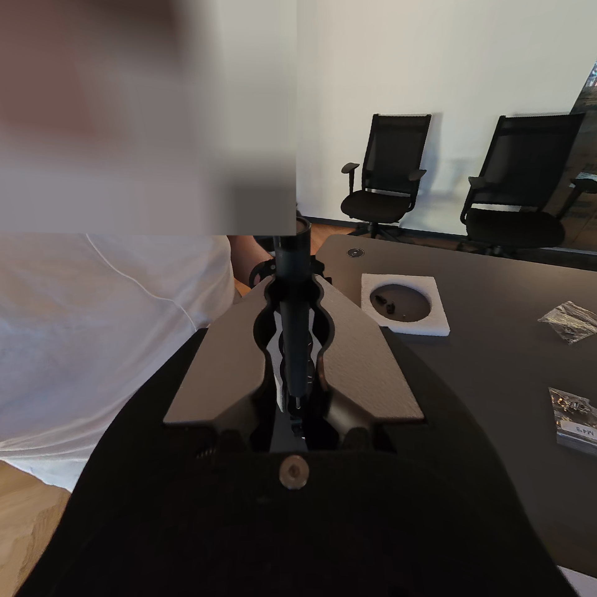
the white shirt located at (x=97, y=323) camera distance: 0.220 m
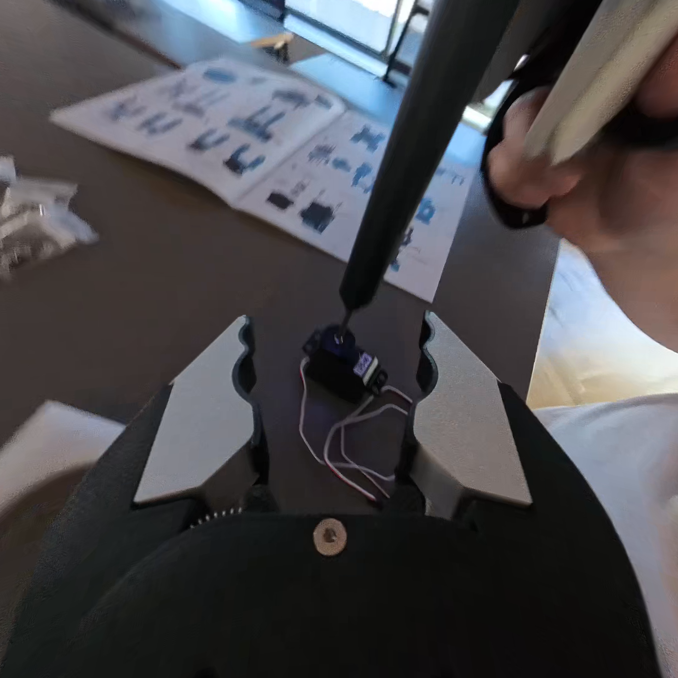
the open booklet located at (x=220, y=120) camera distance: 0.325 m
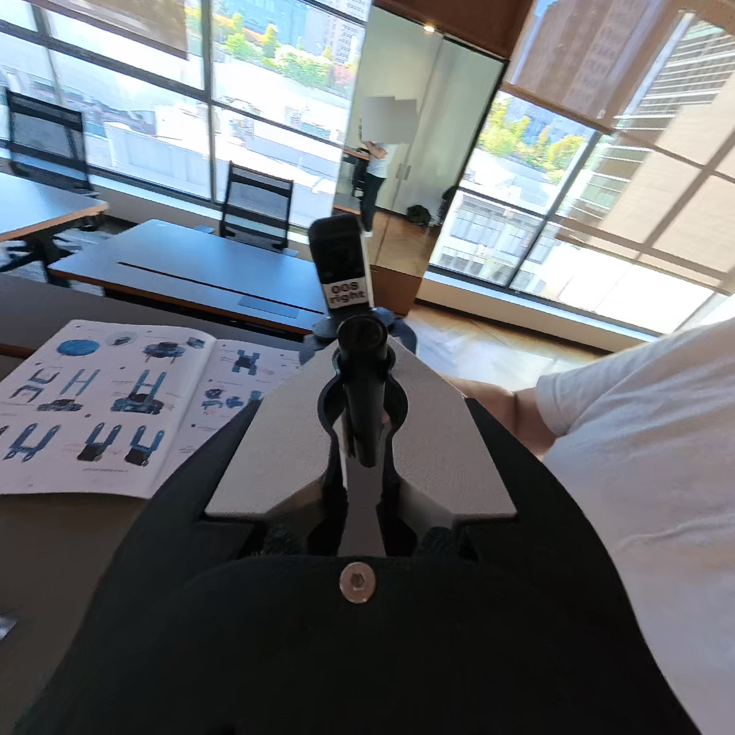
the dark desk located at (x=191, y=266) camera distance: 1.481 m
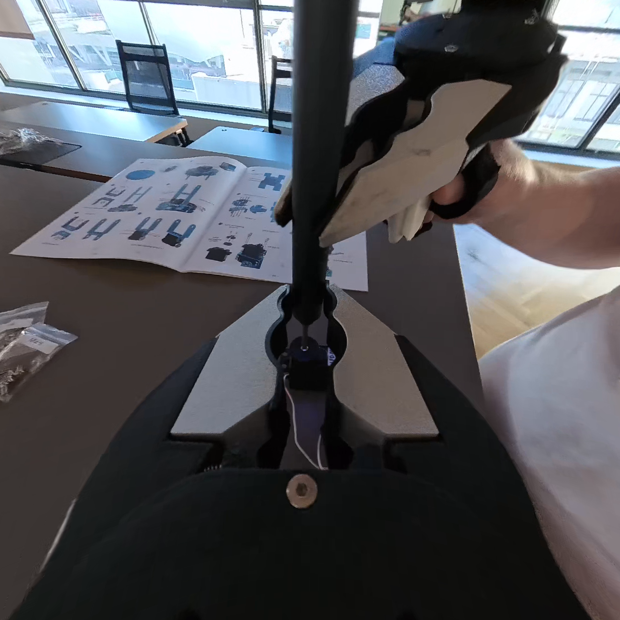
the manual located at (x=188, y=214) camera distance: 0.349 m
